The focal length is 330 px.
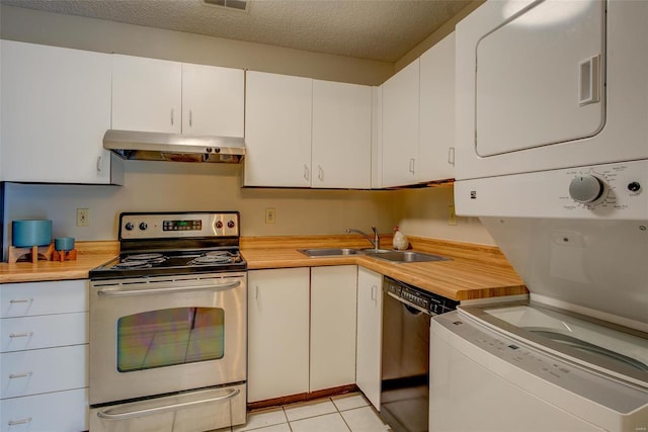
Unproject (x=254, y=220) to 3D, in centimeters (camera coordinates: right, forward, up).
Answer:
(-52, 244, -3)

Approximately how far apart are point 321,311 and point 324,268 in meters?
0.26

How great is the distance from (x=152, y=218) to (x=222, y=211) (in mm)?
449

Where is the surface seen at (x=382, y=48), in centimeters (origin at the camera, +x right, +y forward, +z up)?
(46, 254, 131)

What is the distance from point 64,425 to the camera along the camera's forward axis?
5.13 feet

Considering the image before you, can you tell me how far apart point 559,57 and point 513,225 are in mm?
500

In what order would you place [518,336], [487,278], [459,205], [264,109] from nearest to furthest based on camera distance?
[518,336] < [459,205] < [487,278] < [264,109]

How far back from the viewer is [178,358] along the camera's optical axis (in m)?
1.68

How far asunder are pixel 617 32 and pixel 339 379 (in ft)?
6.53

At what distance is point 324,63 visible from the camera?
262 centimetres

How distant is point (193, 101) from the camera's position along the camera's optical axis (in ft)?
6.61

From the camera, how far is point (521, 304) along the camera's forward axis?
1224mm

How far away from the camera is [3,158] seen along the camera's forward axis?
5.73 feet

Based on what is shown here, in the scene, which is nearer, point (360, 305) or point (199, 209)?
point (360, 305)

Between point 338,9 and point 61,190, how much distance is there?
2.10 metres

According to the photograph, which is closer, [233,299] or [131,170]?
[233,299]

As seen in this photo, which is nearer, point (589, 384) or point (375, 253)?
point (589, 384)

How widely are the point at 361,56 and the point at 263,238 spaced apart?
168 cm

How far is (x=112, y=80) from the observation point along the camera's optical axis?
188 cm

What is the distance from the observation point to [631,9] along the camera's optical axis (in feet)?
2.31

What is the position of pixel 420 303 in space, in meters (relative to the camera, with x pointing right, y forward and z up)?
(0.41, 1.39, -0.37)

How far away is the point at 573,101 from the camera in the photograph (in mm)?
816

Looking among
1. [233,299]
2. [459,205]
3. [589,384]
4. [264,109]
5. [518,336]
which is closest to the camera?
[589,384]
